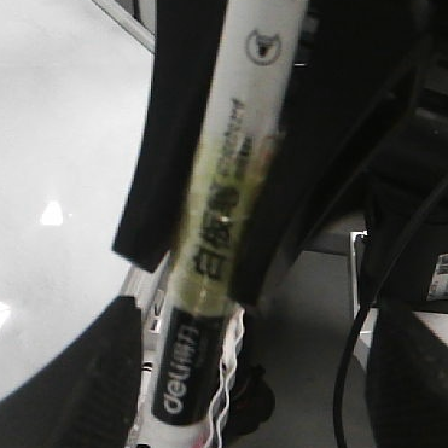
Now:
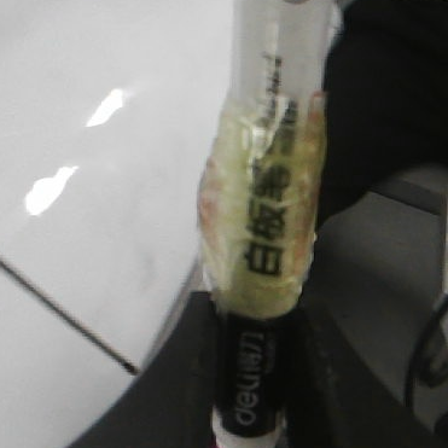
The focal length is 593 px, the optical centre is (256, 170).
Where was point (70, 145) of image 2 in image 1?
out of view
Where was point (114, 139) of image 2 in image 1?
out of view
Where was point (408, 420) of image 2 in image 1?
on the gripper
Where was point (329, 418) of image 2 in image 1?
on the gripper
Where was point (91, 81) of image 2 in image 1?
out of view
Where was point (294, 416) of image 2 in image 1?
on the gripper
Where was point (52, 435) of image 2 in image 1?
out of view
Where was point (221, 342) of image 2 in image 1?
on the gripper
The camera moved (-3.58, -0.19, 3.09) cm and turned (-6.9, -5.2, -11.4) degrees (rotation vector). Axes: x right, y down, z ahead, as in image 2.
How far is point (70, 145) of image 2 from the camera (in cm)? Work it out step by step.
Match in image 1: out of view, so can't triangulate
Depth by eye ~ 24.3 cm
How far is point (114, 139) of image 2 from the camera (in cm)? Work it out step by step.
Match in image 1: out of view, so can't triangulate
Depth by eye ~ 26.1 cm
